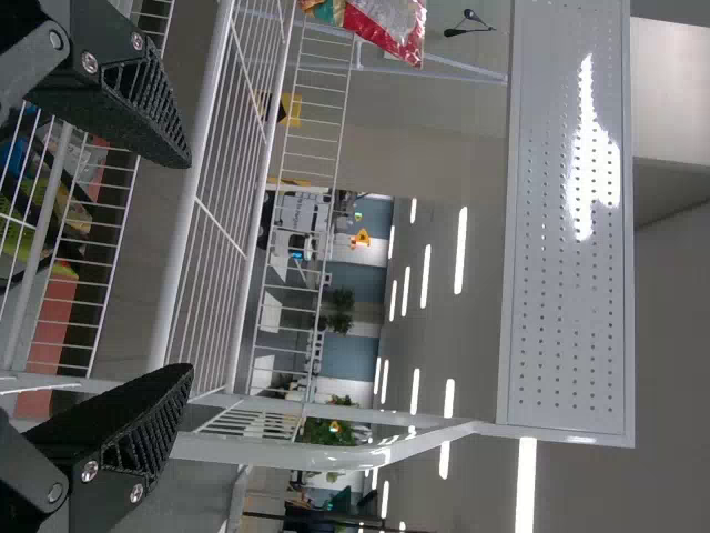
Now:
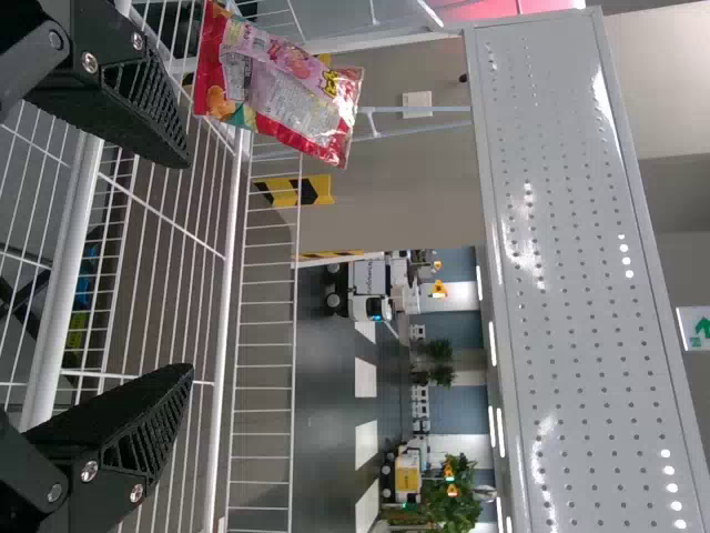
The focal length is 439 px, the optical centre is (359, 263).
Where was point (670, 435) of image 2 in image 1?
[616, 348]
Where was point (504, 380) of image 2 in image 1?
[505, 291]
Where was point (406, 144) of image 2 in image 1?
[382, 85]
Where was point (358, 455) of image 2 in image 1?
[253, 386]
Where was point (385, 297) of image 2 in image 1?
[309, 236]
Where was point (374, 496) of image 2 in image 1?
[260, 425]
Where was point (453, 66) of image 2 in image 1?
[440, 18]
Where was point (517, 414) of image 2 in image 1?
[511, 319]
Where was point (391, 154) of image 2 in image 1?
[365, 91]
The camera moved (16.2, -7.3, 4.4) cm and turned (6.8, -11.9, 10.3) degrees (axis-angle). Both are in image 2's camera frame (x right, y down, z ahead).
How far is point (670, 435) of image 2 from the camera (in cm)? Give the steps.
In image 1: (616, 348)
Lens distortion: small
Without the rotation = (616, 348) rotated by (-6.8, 11.9, -10.3) degrees = (787, 356)
Parallax in x = 787 - 670 = 117 px
Pixels from centre = 787 - 359 = 428 px
Depth = (focal length · move right - pixels from centre · move ahead) / parallax = (439 · 16.2 - 428 · 4.4) / 117 = (7111.8 - 1883.2) / 117 = 5228.6 / 117 = 44.7 cm
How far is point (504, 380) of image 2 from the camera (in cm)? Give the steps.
In image 1: (505, 291)
Lens distortion: small
Without the rotation = (505, 291) rotated by (-6.8, 11.9, -10.3) degrees = (626, 311)
Parallax in x = 626 - 504 = 122 px
Pixels from centre = 626 - 359 = 267 px
Depth = (focal length · move right - pixels from centre · move ahead) / parallax = (439 · 16.2 - 267 · 4.4) / 122 = (7111.8 - 1174.8) / 122 = 5937 / 122 = 48.7 cm
